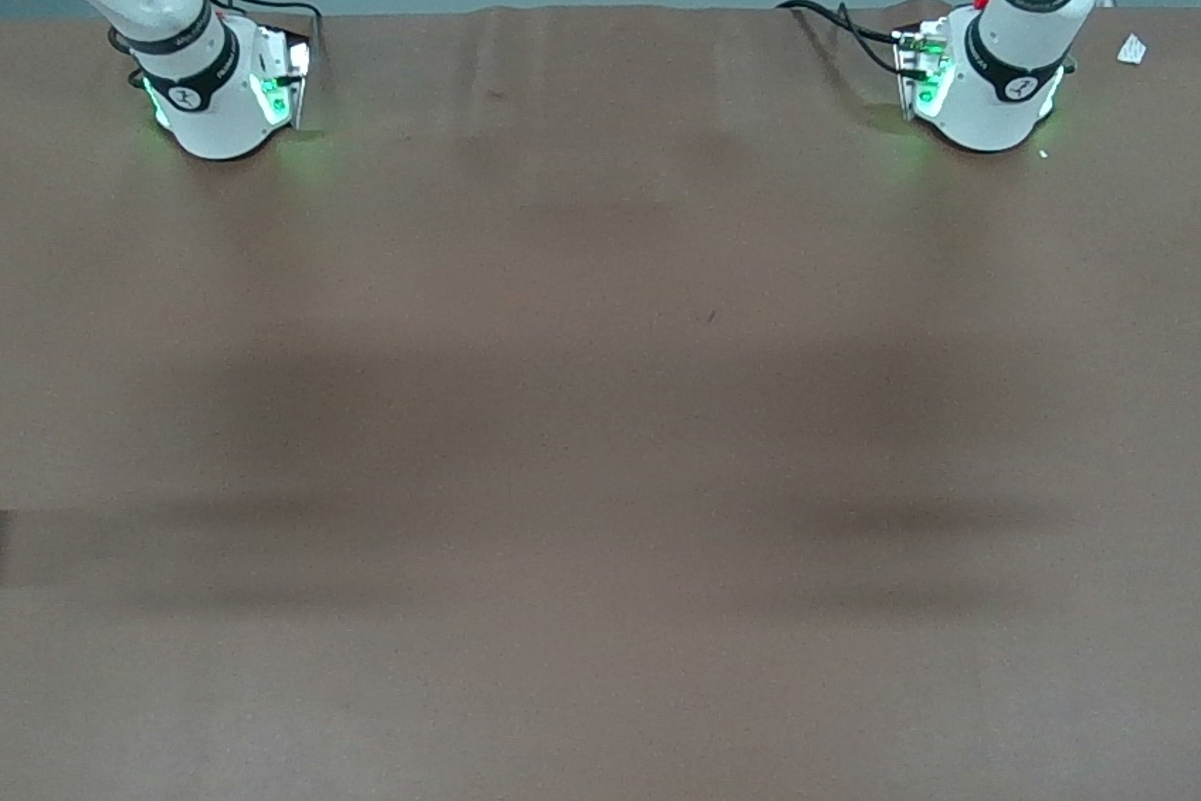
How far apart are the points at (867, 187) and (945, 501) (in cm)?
44.3
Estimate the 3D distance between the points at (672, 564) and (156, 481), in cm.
63.4
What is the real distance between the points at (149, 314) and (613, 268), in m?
0.608
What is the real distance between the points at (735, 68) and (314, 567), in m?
0.888
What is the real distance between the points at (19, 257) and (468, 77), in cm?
65.4
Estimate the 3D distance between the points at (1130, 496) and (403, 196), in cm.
99.4
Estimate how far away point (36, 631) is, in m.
1.072
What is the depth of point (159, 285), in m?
1.234
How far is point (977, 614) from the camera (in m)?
1.053
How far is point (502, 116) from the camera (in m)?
1.299
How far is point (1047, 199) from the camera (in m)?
1.243
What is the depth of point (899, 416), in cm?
114.0
